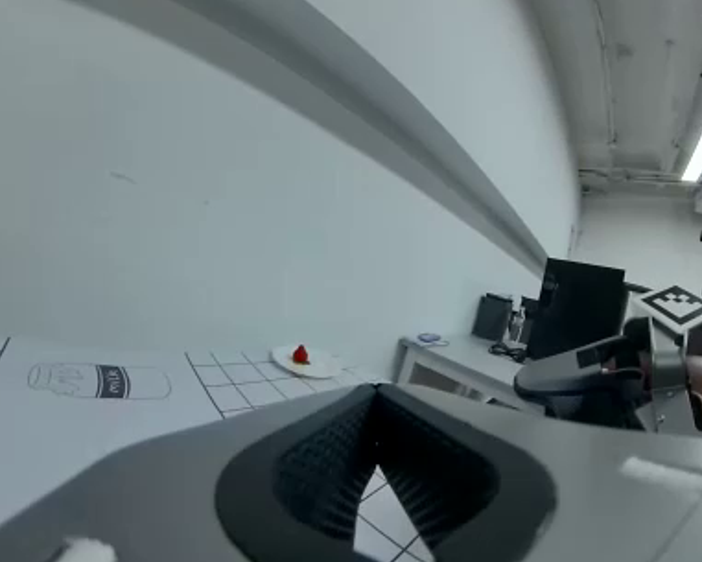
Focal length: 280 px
**The point at x=336, y=314 and the point at x=185, y=220: distance in inches? Round it.**
About 19 inches.

**Distance of the point at x=177, y=43 from camera < 31 inches?**
Yep.

**Distance of the point at x=631, y=172 relative to the point at x=367, y=284 in inches? Round it.**
About 147 inches.

